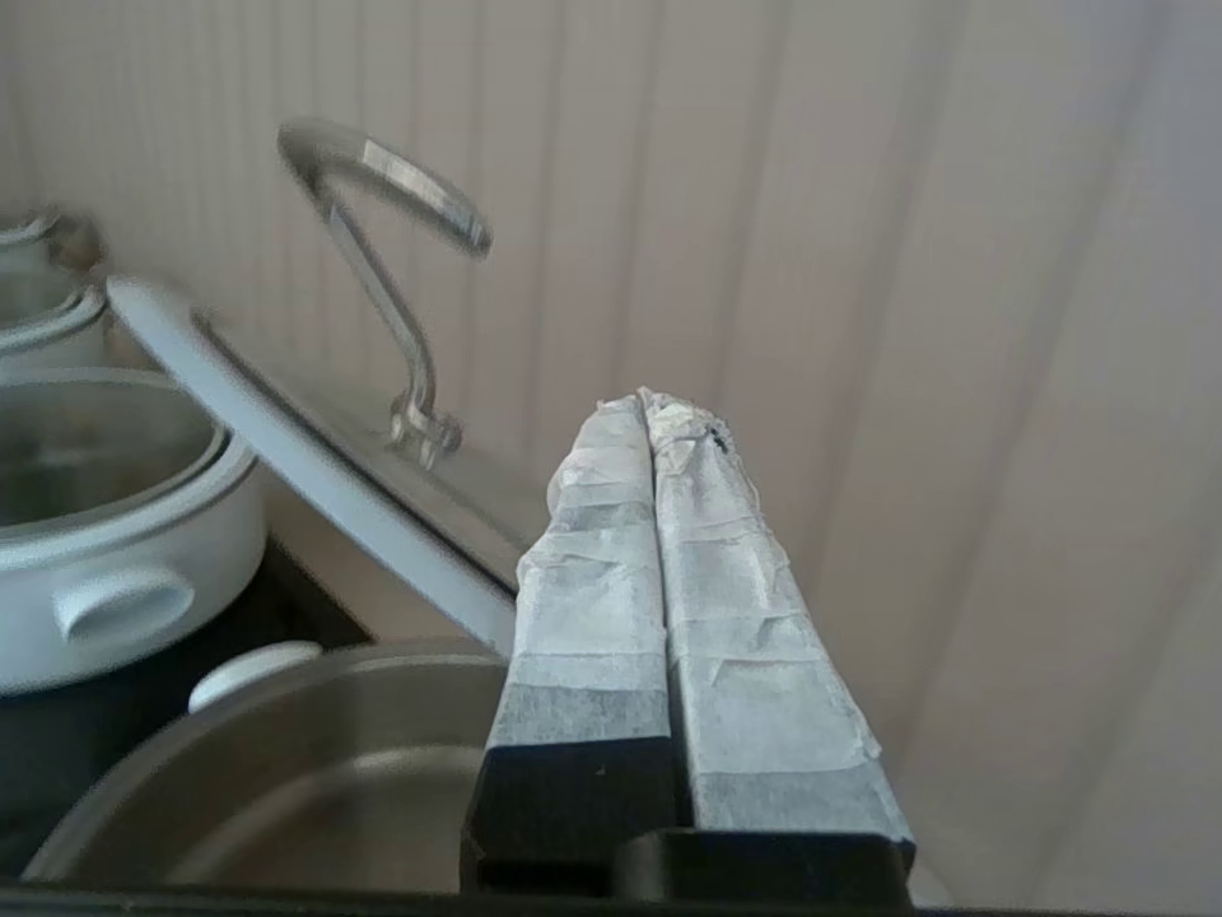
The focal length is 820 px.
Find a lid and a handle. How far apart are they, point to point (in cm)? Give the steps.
Lid: at (3, 462), depth: about 65.0 cm
Handle: at (116, 609), depth: about 52.5 cm
Gap in the image plane: about 18.9 cm
Depth gap = 65.0 - 52.5 = 12.5 cm
Total distance = sqrt(gap in the image plane^2 + depth gap^2) = sqrt(18.9^2 + 12.5^2) = 22.7 cm
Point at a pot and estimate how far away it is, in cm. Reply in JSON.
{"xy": [43, 581], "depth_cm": 49.5}
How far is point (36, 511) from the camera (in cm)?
62.2
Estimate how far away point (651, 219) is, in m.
0.423
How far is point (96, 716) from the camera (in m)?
0.522
